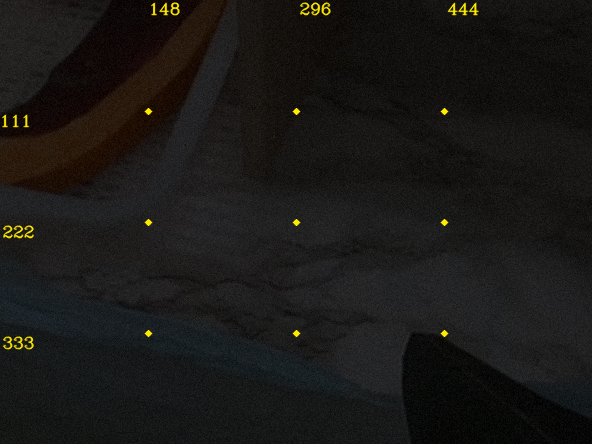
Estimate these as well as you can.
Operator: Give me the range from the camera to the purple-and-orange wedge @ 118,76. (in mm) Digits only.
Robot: 519
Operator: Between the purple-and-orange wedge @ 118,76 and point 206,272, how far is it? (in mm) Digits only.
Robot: 137
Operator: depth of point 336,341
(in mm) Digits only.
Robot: 455
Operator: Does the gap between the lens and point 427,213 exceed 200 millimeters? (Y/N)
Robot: Y
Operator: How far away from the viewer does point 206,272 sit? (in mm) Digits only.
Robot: 477
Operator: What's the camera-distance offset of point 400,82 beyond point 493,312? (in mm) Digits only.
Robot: 94
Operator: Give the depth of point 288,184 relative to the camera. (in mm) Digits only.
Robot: 513
